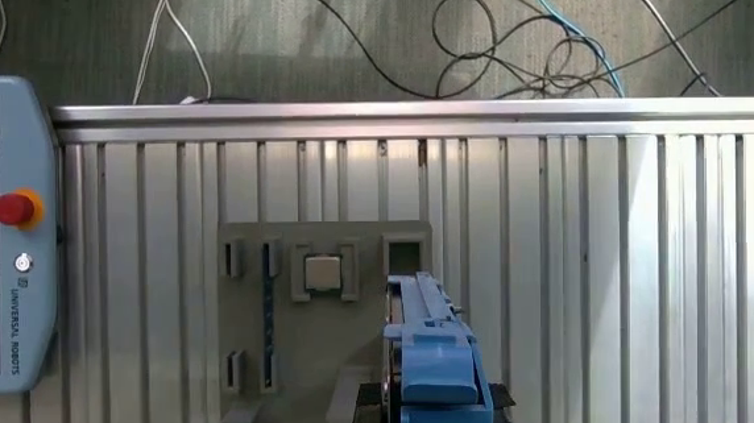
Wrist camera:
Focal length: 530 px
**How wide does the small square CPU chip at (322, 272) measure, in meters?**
It measures about 0.034 meters.

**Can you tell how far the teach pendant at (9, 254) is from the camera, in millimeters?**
480 millimeters, roughly.

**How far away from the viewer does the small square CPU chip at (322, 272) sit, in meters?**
Roughly 0.497 meters from the viewpoint.

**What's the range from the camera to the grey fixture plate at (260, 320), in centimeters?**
Depth: 50.8 centimeters.

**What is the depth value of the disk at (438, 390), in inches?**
About 4.7 inches.

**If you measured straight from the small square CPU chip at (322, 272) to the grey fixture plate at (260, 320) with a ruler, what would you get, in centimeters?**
Looks like 8.0 centimeters.

